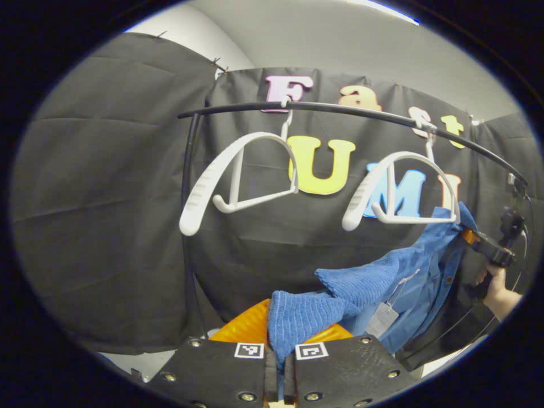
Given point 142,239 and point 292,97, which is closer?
point 142,239

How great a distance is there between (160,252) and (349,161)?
3.559 feet

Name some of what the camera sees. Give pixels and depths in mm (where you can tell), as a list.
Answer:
- paper tag (381,320)
- blue ribbed garment (364,294)
- black rail (347,110): 245 mm

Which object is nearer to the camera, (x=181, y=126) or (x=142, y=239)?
(x=142, y=239)

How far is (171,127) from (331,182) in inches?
36.01

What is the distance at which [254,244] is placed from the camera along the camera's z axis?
0.841 m

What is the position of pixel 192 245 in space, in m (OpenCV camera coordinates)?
(-0.432, 0.255, 0.896)

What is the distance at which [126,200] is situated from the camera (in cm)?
58.6

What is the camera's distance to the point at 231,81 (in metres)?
0.987

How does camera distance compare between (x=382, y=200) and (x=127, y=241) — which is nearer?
(x=127, y=241)

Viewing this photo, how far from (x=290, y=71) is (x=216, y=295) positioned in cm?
170.4

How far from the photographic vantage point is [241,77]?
3.201 ft

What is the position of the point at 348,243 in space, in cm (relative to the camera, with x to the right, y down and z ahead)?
(36.4, 21.5, 78.6)

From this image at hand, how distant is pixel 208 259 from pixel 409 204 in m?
1.117

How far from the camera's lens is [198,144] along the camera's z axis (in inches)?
36.70

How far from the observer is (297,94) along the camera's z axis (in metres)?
0.913

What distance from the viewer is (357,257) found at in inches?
30.46

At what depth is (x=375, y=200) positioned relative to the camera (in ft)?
2.663
